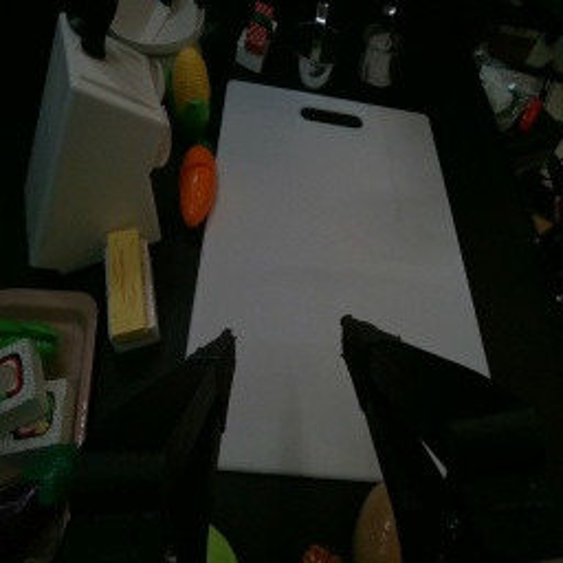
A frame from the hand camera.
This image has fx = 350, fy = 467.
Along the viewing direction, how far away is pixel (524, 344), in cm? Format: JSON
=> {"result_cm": 36.1}
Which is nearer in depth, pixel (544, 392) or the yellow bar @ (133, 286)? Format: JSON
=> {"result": "yellow bar @ (133, 286)"}
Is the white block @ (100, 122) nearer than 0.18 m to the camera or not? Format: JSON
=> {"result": false}
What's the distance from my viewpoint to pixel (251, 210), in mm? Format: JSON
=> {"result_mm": 384}
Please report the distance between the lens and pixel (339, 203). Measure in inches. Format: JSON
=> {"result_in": 15.9}
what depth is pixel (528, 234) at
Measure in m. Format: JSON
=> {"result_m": 0.425}
